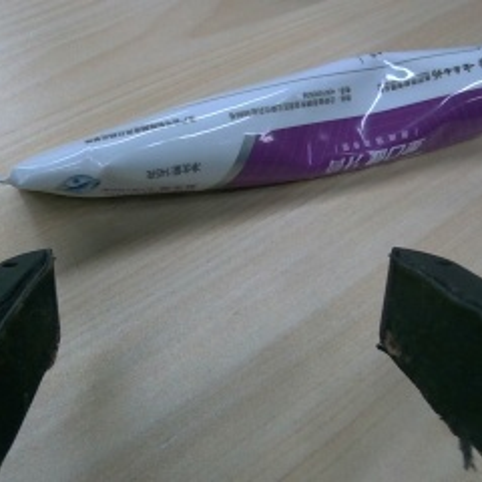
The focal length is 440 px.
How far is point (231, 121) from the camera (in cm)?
13.5
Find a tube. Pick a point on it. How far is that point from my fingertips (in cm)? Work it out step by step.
Where the fingertips would meet: at (224, 270), depth ≈ 11.4 cm
Tube: at (376, 107), depth ≈ 14.7 cm
Forward = object depth - fingertip depth = 14.7 - 11.4 = 3.3 cm
Right of the fingertips ≈ 5.4 cm
Down from the fingertips ≈ -5.3 cm
Distance = sqrt(forward^2 + right^2 + down^2) = sqrt(3.3^2 + 5.4^2 + (-5.3)^2) = 8.3 cm
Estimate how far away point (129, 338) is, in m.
0.127
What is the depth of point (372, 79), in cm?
14.6
